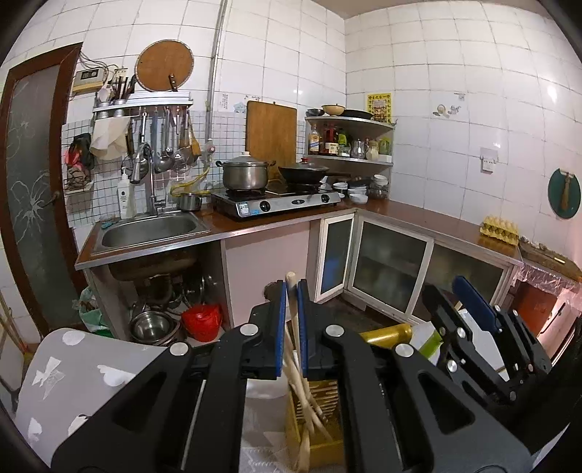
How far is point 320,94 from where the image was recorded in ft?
5.593

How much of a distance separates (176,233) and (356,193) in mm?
1313

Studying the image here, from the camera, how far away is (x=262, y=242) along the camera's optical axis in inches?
42.70

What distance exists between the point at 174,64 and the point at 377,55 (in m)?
1.724

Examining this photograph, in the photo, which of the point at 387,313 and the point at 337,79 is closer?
the point at 387,313

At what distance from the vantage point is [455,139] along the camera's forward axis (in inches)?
48.38

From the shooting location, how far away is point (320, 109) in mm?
1610

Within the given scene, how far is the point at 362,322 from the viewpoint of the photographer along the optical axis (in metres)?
1.411

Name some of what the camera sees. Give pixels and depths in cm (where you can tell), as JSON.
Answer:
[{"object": "yellow utensil basket", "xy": [327, 411]}, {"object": "wooden chopstick", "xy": [293, 313]}, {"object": "sink", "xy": [149, 229], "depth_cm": 88.4}]

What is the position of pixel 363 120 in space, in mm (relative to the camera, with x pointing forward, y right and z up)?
(1505, 555, 851)

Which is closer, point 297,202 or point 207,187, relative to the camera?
point 297,202

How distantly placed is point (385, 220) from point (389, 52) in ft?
5.187

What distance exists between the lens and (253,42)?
3.868 feet

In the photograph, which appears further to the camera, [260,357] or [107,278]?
[107,278]

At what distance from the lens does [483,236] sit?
975mm

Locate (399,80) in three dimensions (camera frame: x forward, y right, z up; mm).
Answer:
(1431, 927, 1284)

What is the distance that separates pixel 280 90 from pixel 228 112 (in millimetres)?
468

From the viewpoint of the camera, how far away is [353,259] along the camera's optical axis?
4.982 feet
